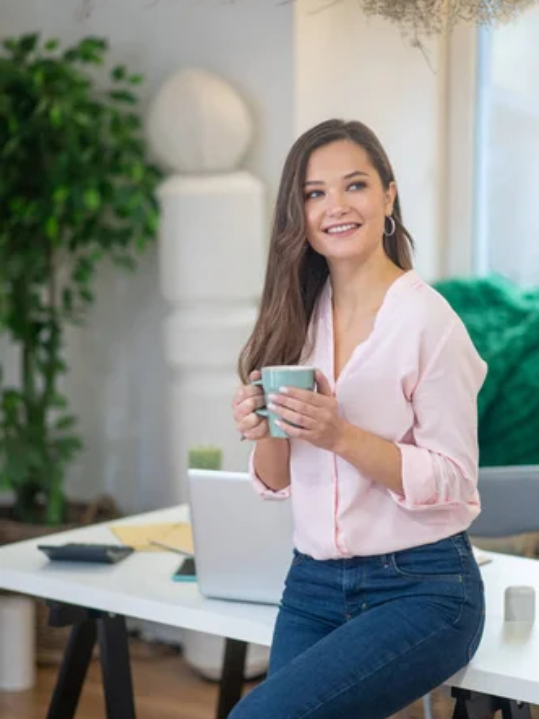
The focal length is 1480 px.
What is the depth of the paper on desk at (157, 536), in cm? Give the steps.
Opposite edges: (113, 535), (192, 535)
Actual span: about 16.3 cm
Span in the image = 192 - 113 = 79 px
Depth = focal length * actual span / span in the image = 1480 * 16.3 / 79 = 305.4 cm
